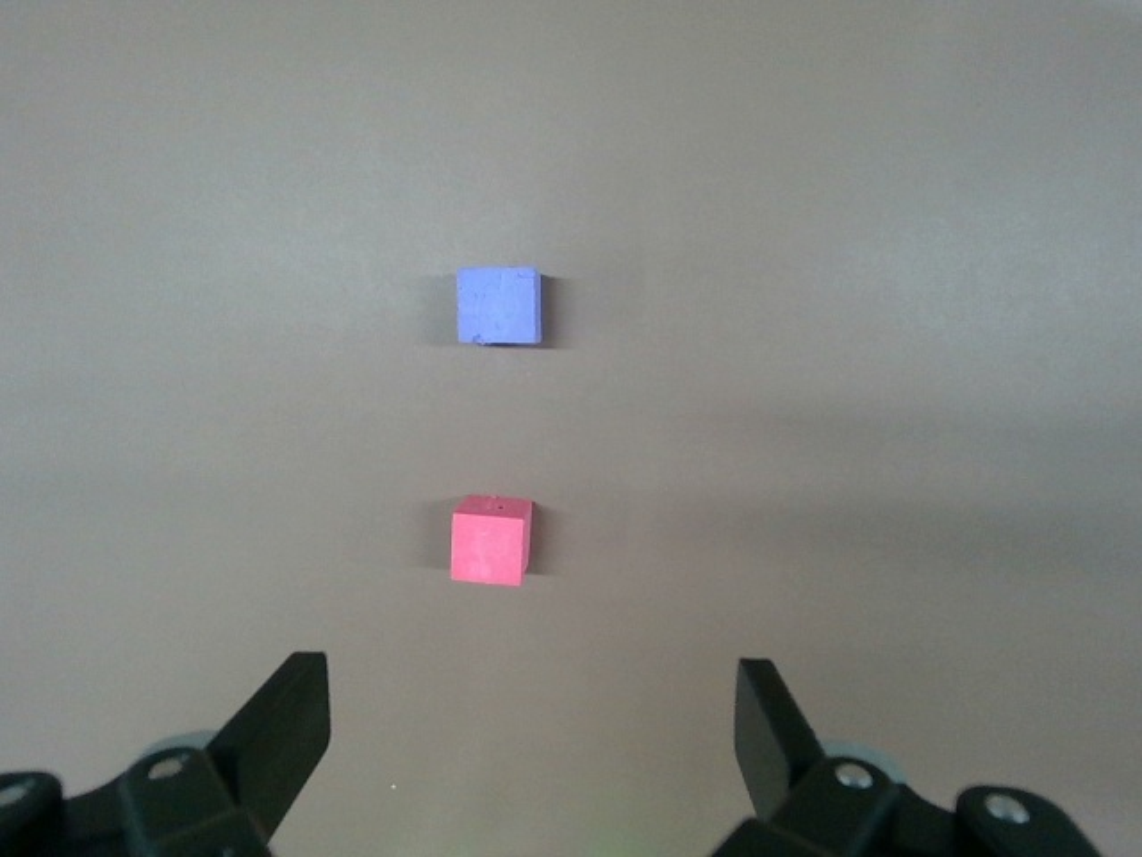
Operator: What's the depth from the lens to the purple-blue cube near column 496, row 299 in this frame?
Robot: 0.544 m
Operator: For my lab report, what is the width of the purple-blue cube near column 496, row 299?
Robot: 0.065 m
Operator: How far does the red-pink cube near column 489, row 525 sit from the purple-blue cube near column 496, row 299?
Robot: 0.185 m
